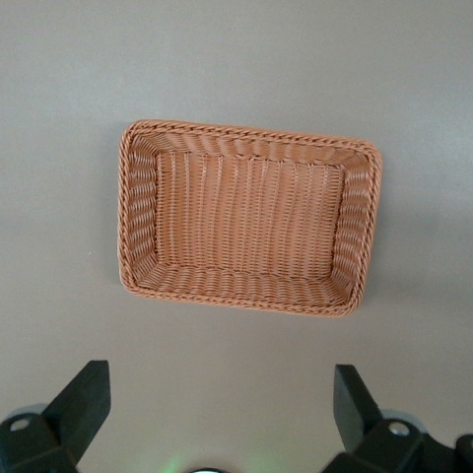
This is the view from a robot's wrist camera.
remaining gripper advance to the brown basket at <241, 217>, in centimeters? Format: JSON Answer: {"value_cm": 41.9}
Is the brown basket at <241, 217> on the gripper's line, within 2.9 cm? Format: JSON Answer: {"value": false}
